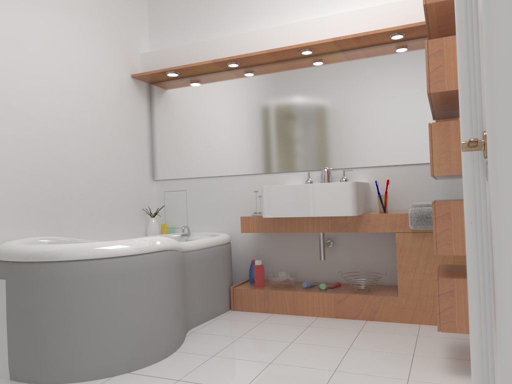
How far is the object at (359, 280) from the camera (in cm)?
310.5
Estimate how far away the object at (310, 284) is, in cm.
332.2
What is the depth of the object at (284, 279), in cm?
335.8
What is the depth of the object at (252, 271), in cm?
352.2
